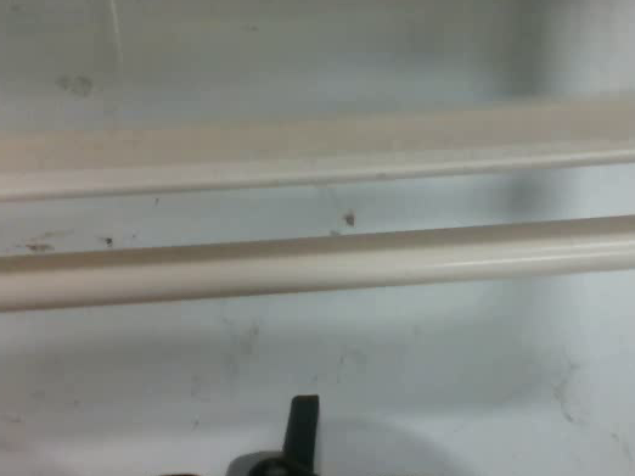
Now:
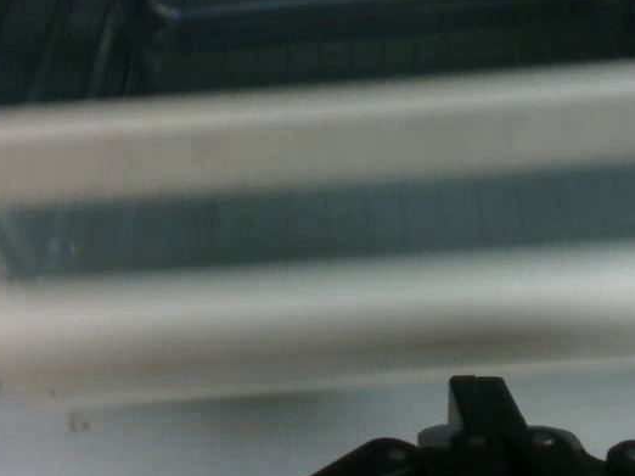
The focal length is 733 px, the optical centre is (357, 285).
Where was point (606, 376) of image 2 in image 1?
out of view
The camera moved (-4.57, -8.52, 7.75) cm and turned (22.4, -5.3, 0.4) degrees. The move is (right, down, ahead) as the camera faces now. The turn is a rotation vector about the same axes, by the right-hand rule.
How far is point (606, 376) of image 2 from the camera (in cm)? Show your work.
Match in image 1: out of view, so can't triangulate
Depth by eye ≈ 43.1 cm
